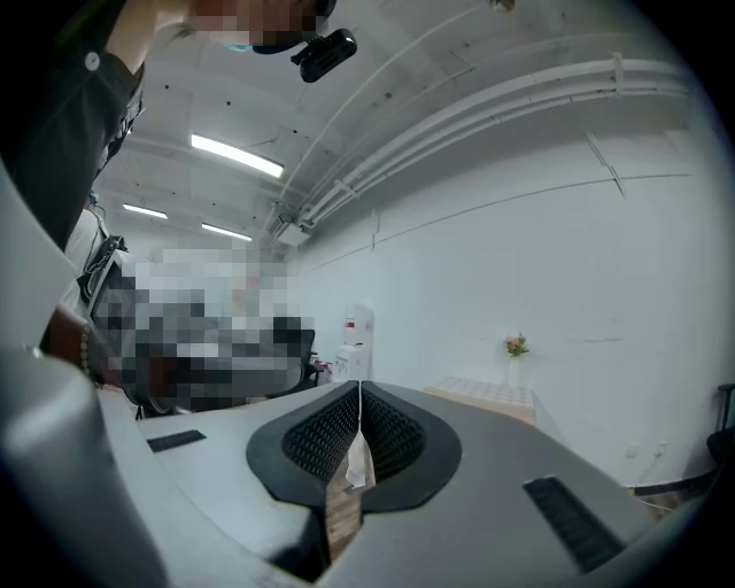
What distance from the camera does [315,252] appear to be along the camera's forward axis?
3.55 metres

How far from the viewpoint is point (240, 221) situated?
3.68 m

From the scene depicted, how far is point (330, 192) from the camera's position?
2044 mm

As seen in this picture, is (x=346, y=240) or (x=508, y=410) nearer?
(x=508, y=410)

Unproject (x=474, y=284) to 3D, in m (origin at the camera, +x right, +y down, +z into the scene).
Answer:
(0.840, -0.083, 1.207)

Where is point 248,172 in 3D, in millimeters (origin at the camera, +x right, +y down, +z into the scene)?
(-2056, -2147, 2320)

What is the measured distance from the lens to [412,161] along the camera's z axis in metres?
1.43

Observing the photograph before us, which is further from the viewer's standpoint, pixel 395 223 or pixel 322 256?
pixel 322 256

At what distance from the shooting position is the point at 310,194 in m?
2.64

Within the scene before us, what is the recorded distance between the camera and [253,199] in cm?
297.5

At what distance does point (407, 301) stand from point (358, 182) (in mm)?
1529

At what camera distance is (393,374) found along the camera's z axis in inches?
63.66

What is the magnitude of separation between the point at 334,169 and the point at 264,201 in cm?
194.5

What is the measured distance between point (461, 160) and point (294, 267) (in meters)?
4.23

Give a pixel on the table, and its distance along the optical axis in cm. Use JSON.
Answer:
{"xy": [487, 393], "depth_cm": 81.3}

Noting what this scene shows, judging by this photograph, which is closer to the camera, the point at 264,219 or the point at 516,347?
the point at 516,347

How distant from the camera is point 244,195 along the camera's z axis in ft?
9.37

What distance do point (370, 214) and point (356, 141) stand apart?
1.10 meters
